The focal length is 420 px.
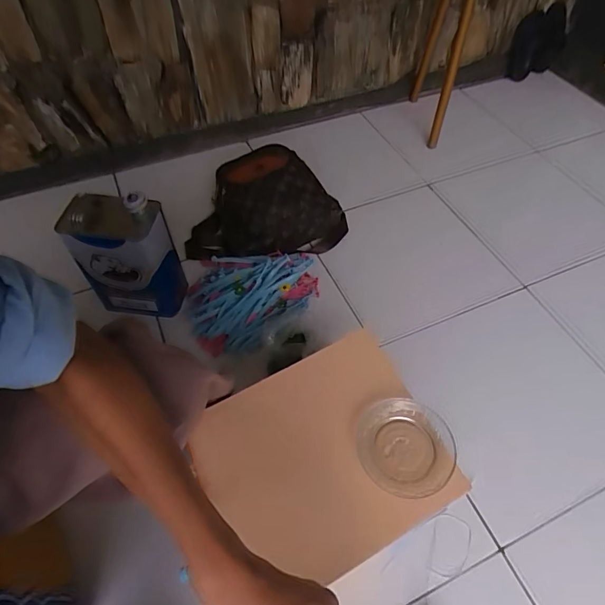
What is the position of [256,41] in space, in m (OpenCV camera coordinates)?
(-0.111, -0.632, 1.016)

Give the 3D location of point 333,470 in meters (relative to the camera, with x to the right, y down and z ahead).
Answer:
(0.039, 0.206, 0.516)

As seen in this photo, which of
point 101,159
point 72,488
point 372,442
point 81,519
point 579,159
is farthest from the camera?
point 579,159

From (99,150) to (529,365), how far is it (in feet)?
3.65

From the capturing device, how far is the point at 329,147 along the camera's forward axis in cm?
126.2

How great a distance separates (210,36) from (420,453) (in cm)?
102.1

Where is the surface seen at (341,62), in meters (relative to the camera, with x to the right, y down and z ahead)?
(0.105, -0.644, 1.123)

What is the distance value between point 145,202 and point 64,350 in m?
0.50

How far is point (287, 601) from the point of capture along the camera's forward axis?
25.8 centimetres

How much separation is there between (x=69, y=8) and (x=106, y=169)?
34.1cm

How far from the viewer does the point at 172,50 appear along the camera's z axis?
0.99m

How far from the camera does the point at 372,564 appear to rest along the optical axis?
2.136 ft

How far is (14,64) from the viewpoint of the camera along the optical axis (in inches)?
34.78

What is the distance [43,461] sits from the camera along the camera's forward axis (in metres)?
0.36

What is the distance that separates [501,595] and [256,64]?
1232 mm

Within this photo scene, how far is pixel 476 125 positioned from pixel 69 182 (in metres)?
1.23

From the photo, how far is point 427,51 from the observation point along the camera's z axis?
1.22 metres

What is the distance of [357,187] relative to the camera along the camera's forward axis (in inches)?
52.54

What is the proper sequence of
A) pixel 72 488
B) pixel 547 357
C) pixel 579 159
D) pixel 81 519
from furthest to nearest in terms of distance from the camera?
pixel 579 159 → pixel 547 357 → pixel 81 519 → pixel 72 488

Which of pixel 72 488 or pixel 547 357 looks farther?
pixel 547 357

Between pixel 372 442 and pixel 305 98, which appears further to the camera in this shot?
pixel 305 98

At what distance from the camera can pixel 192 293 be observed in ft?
2.82

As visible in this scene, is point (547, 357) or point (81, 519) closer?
point (81, 519)
